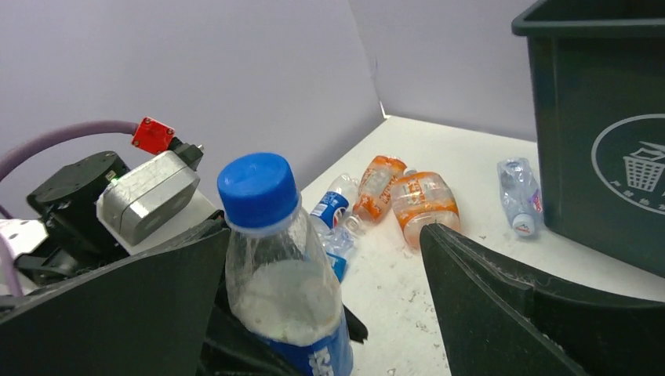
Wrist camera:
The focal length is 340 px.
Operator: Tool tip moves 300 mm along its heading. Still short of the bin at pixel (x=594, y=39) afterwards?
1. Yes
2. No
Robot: 2
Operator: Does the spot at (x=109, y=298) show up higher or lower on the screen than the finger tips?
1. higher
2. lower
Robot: 2
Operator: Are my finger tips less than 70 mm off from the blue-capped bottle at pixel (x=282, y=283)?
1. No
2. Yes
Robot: 2
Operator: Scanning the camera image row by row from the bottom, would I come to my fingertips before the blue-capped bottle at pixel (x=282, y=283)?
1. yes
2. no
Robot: 2
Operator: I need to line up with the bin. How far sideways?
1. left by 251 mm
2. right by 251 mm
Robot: 2
